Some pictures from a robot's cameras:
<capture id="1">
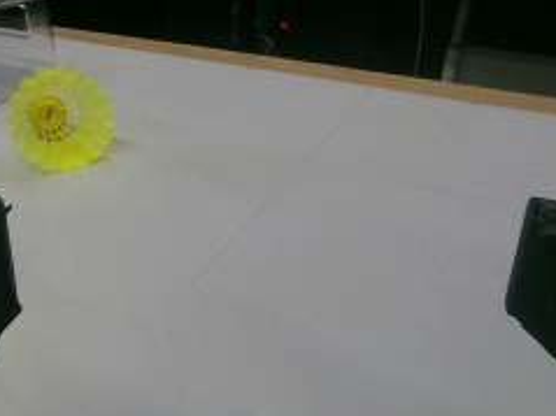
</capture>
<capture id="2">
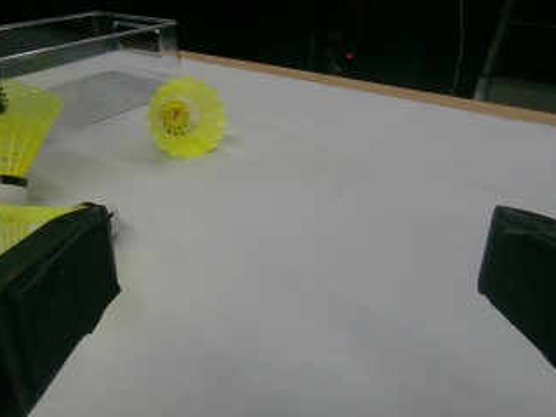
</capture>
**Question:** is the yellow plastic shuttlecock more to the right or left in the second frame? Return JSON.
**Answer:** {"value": "left"}

